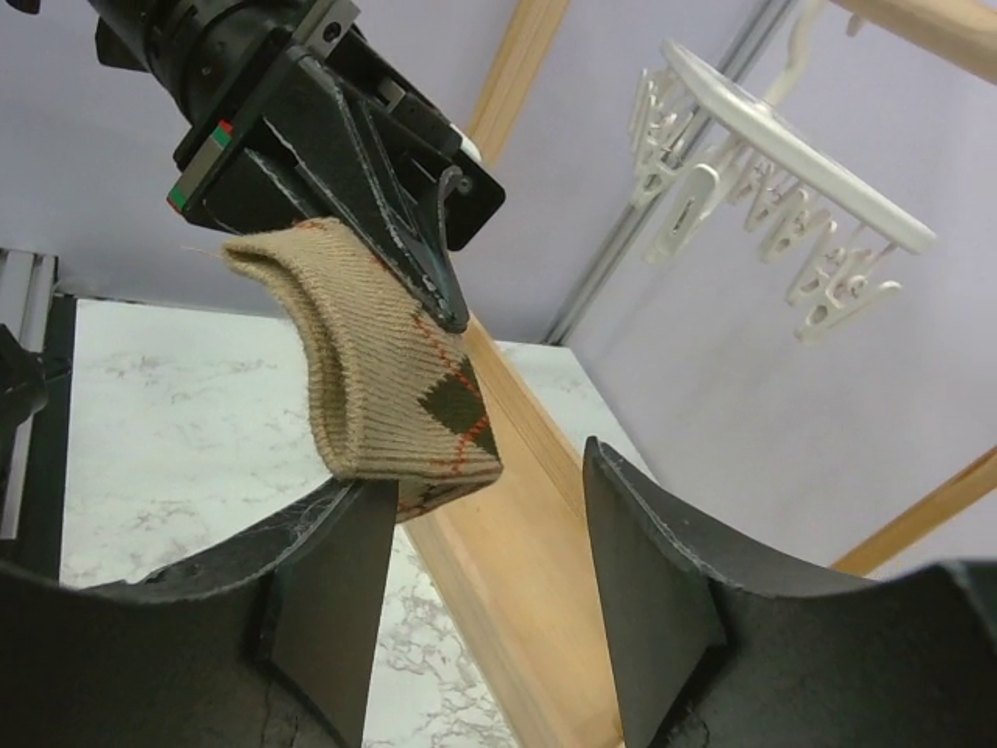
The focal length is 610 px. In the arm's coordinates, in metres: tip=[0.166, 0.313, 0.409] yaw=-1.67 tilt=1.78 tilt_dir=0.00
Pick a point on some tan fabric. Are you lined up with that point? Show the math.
Tan fabric: at (396, 404)
Going straight down, the gripper lands at: (487, 460)
Gap right in the picture ≈ -0.028 m
Gap up in the picture ≈ -0.007 m (measured parallel to the ground, though from here the point appears above the landing spot)
Picture right, in the arm's axes = (cos(yaw), sin(yaw)) = (cos(-1.67), sin(-1.67)) = (-0.099, -0.995)
Picture up, in the arm's axes = (-sin(yaw), cos(yaw)) = (0.995, -0.099)
Move = gap right × picture right + gap up × picture up = -0.028 × (-0.099, -0.995) + (-0.007) × (0.995, -0.099) = (-0.004, 0.029) m
Target = tip + move = (0.166, 0.313) + (-0.004, 0.029) = (0.162, 0.342) m
Length of the move = √((-0.004)² + 0.029²) = 0.029 m
Lined up (within 0.02 m)? 0.029 ≥ 0.02, so no
